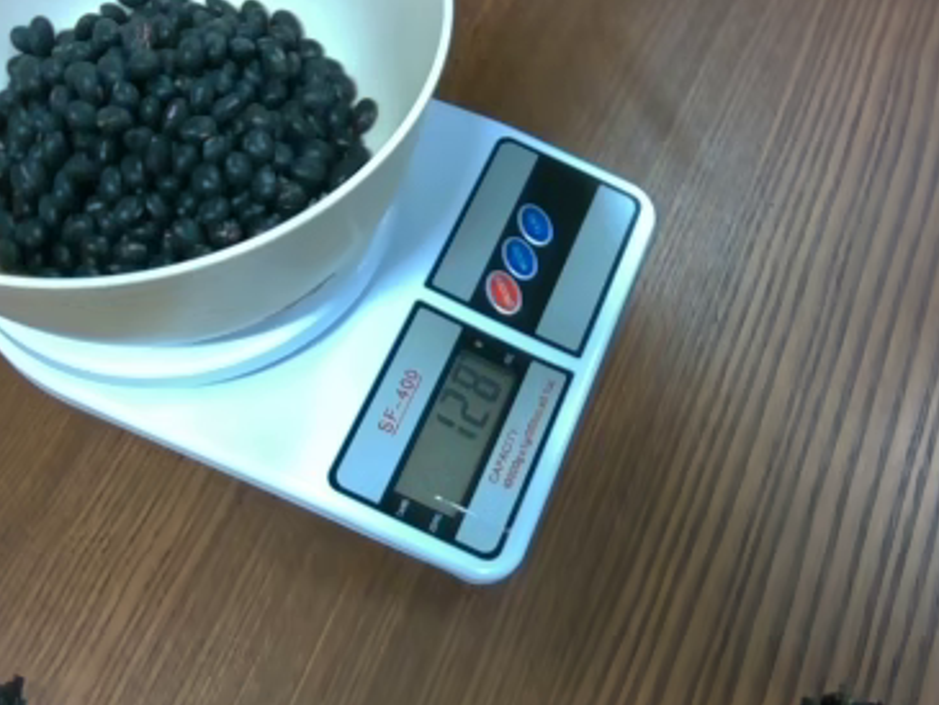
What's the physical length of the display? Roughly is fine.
The estimate for the length of the display is 5cm.
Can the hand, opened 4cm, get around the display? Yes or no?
yes
